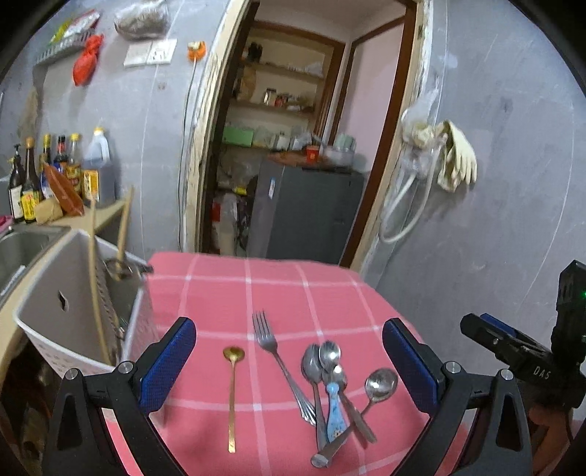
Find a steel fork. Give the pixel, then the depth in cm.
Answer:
(278, 363), 27.0 cm

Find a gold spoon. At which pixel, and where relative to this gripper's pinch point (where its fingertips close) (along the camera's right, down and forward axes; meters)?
(232, 388), offset (-0.067, 0.120, 0.094)

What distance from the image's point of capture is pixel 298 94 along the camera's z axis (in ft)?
5.420

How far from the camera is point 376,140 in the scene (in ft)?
3.637

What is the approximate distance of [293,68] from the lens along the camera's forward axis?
1.424 metres

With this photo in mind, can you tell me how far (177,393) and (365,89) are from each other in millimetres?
1726

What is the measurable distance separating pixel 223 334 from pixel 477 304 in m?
0.702

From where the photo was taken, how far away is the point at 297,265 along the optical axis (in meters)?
0.460

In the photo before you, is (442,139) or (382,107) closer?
(442,139)

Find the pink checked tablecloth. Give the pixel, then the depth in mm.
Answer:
(293,289), 384 mm

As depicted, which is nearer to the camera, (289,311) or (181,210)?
(289,311)

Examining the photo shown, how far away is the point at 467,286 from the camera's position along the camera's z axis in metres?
0.548

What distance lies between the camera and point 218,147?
1390 millimetres

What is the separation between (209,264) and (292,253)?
0.901 m

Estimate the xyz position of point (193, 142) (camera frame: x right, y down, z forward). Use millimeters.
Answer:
(-291, -343, 583)

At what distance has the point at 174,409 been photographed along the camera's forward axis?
0.178 m

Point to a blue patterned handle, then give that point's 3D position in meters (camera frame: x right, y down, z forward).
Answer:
[335,414], at (0.052, 0.180, 0.206)

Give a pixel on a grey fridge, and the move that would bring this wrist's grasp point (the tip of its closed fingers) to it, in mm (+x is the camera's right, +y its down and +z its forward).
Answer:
[308,212], offset (98, -257, 1043)

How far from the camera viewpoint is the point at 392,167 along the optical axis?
765 mm

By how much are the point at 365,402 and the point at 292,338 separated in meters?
0.138

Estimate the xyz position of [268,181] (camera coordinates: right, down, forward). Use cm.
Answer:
(-12.0, -41.9, 122.9)

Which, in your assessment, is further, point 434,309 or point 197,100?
point 434,309

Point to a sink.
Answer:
(22,249)
